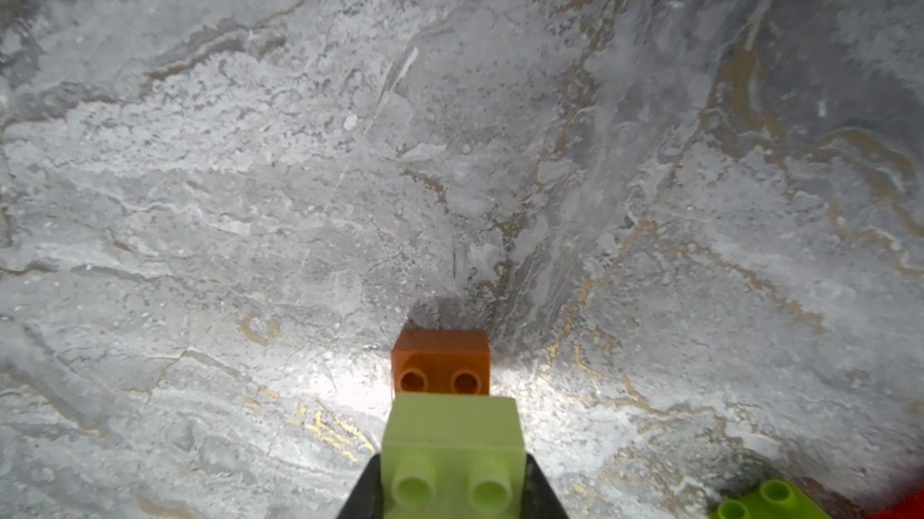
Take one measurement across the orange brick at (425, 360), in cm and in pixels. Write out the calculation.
Real size: about 3.1 cm
Edges: (390, 359), (490, 363)
Size in the image = sqrt((490 - 390)^2 + (363 - 359)^2) = 100 px
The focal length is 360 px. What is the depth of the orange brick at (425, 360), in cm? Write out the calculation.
Distance from the camera = focal length * real size / size in the image = 360 * 3.1 / 100 = 11.2 cm
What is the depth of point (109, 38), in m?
0.119
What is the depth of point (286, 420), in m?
0.140
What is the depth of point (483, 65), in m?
0.115
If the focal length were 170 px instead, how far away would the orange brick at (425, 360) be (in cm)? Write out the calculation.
Distance from the camera = focal length * real size / size in the image = 170 * 3.1 / 100 = 5.3 cm
